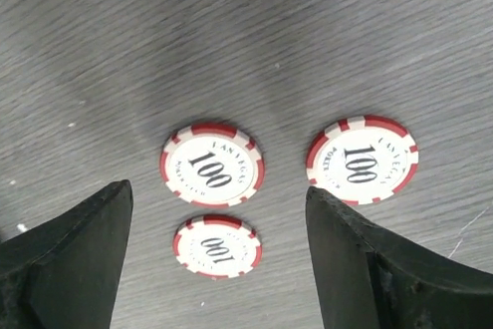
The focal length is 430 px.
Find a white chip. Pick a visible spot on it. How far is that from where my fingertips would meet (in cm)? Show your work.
Where the fingertips would meet: pixel (215, 197), depth ≈ 14.9 cm
White chip: pixel (211, 159), depth ≈ 16.3 cm
Forward = object depth − fingertip depth = 16.3 − 14.9 = 1.4 cm
Right of the fingertips ≈ -0.2 cm
Down from the fingertips ≈ -1.3 cm
Distance = √(forward² + right² + down²) = √(1.4² + (-0.2)² + (-1.3)²) = 1.9 cm
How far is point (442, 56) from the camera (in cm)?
13.3
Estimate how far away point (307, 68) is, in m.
0.139
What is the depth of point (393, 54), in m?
0.134
